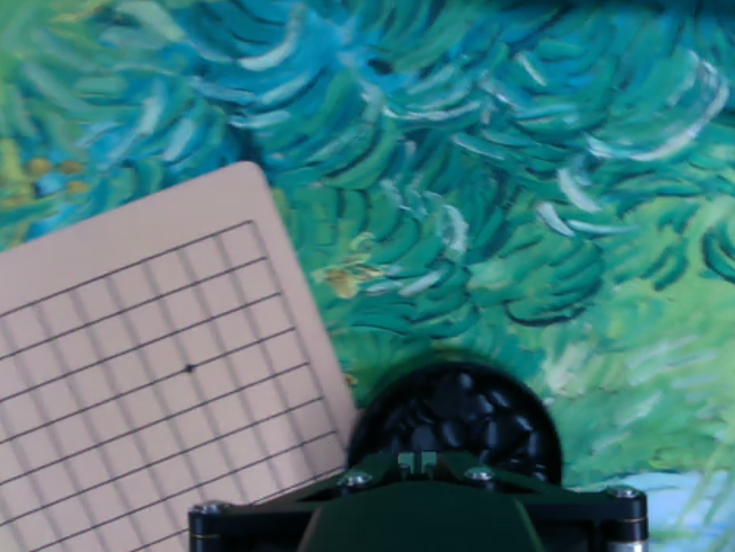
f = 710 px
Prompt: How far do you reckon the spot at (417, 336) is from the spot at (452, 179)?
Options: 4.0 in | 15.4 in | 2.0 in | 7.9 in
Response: 4.0 in

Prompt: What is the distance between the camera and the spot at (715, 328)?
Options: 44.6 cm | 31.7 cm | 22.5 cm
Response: 44.6 cm

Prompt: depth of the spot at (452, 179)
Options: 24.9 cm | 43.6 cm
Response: 43.6 cm

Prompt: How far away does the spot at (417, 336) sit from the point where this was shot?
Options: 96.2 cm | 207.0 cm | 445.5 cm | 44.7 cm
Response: 44.7 cm

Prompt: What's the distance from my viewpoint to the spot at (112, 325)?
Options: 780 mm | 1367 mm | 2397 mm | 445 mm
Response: 445 mm

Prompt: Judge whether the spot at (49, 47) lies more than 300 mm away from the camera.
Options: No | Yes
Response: Yes

